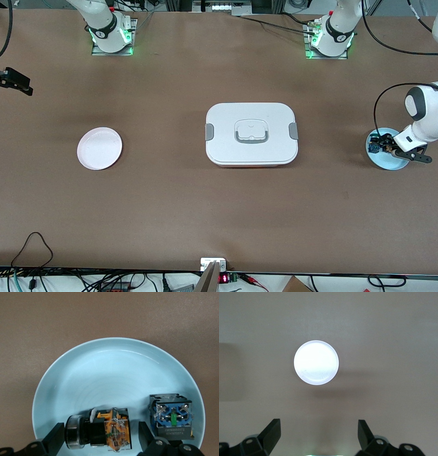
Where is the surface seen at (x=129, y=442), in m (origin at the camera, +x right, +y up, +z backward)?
(0.019, -0.067, -0.132)

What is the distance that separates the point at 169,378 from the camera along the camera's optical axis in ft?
0.464

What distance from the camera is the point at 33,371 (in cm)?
15.9

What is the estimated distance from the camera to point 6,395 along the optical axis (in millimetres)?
168

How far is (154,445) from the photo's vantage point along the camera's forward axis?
0.104 metres

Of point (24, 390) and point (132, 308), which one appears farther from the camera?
point (24, 390)

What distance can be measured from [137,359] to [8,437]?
198 millimetres

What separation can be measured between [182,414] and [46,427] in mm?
152

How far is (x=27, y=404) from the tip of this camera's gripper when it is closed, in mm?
99

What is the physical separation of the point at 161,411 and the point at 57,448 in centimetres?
11.0

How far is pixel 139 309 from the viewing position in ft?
0.453

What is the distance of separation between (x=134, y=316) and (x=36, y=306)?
0.109 meters

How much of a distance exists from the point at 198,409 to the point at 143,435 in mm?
62

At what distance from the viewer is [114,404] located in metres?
0.155

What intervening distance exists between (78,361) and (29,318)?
0.075 metres

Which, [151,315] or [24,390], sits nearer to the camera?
[151,315]

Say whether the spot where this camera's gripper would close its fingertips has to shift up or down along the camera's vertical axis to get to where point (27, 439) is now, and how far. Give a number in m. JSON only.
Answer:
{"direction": "down", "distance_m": 0.023}

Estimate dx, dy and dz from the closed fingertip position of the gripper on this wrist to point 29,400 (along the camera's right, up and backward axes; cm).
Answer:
(-9.2, 3.1, -0.2)

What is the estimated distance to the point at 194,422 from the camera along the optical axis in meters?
0.138

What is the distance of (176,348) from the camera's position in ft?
0.463

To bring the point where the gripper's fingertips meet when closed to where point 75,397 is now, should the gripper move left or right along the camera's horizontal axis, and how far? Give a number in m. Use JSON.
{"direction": "left", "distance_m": 0.031}

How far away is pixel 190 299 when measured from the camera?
0.434 ft

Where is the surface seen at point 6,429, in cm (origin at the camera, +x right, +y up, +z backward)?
(-13.9, -7.3, -17.6)

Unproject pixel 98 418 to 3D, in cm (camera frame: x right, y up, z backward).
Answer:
(-1.3, -4.5, -13.7)
